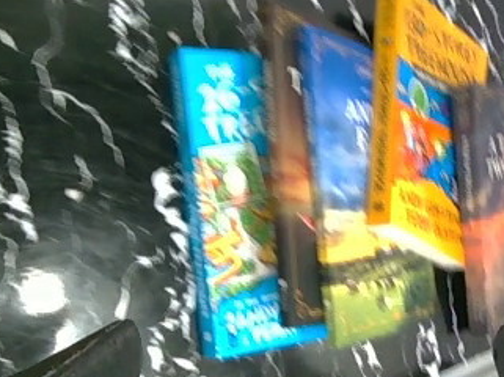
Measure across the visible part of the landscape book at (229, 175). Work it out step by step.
Physical size ≈ 19.8 cm
Endpoints: (204, 49), (264, 349)
Size in the image = sqrt((264 - 204)^2 + (349 - 49)^2) = 306 px
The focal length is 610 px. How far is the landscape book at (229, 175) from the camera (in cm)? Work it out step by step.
Distance from the camera = focal length * physical size / size in the image = 610 * 19.8 / 306 = 39.5 cm
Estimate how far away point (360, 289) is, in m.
0.414
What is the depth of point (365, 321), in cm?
41.4
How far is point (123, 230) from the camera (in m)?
0.380
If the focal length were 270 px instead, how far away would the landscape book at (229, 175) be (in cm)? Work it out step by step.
Distance from the camera = focal length * physical size / size in the image = 270 * 19.8 / 306 = 17.5 cm
